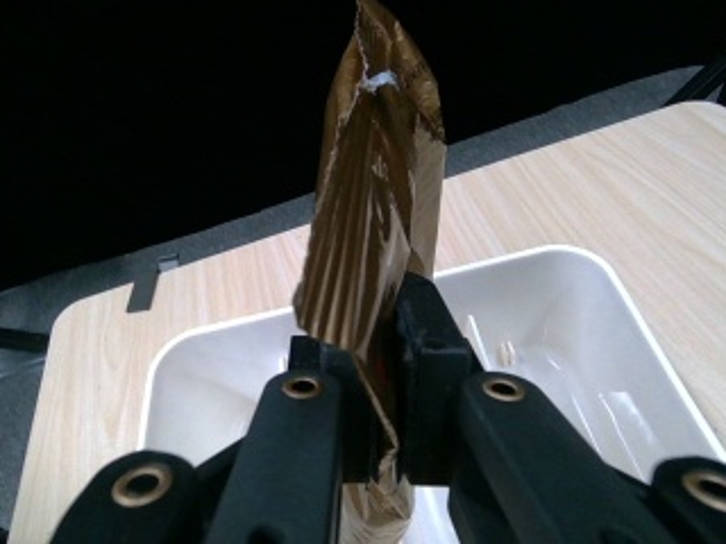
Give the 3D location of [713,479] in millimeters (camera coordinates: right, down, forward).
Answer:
(39, 23, 59)

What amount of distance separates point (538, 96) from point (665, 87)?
1.079ft

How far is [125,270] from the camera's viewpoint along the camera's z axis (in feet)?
4.278

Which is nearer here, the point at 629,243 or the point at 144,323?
the point at 629,243

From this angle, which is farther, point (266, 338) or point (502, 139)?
point (502, 139)

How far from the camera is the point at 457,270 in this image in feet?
0.838

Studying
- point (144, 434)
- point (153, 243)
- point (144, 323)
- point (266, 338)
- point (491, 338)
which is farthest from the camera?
point (153, 243)

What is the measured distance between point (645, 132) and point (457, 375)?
43.8 cm

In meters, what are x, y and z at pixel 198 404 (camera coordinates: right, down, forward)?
(-0.096, 0.077, 0.280)

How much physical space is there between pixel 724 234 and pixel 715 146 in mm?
95

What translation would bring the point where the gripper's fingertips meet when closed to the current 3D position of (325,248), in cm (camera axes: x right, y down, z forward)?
(-0.5, -1.0, -4.0)

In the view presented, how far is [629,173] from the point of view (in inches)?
15.91

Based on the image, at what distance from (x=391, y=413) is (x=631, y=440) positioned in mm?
221

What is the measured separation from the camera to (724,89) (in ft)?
3.801

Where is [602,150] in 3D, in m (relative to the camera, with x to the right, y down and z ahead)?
(0.197, -0.101, 0.425)

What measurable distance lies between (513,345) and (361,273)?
0.842ft

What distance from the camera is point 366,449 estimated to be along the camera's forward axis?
8.2 cm

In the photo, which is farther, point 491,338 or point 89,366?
point 89,366

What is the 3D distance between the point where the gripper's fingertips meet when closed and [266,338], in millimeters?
170

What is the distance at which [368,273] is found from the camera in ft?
0.249

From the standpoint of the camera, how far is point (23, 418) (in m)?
1.144

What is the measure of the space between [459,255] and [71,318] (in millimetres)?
336

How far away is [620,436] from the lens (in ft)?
0.864

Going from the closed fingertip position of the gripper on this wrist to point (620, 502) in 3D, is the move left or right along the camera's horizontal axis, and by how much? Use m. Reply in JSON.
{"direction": "right", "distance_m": 0.026}

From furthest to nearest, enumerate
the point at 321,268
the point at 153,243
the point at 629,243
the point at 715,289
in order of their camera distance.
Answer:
the point at 153,243 > the point at 629,243 > the point at 715,289 > the point at 321,268

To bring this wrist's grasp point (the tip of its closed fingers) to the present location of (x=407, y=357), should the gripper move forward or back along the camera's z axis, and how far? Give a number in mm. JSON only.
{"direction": "back", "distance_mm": 36}

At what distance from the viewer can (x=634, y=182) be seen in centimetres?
39.8
